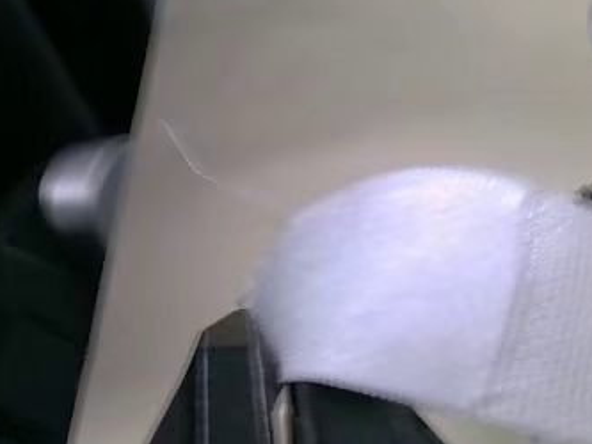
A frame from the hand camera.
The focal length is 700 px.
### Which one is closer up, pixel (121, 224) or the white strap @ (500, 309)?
white strap @ (500, 309)

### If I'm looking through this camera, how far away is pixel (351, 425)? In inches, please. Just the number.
2.6

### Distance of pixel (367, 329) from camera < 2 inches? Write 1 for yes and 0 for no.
0

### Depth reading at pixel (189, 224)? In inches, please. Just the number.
8.3

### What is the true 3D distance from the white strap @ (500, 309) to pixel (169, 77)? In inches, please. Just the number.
7.9

